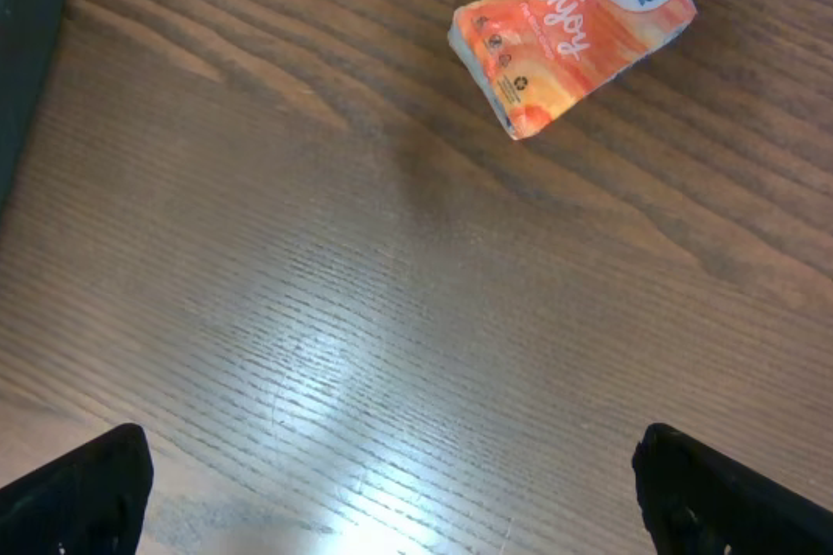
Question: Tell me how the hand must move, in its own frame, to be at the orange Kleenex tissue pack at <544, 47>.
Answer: 2.2 in to the right / 2.6 in up / 4.9 in forward.

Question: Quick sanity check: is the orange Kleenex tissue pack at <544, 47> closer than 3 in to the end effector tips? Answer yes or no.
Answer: No.

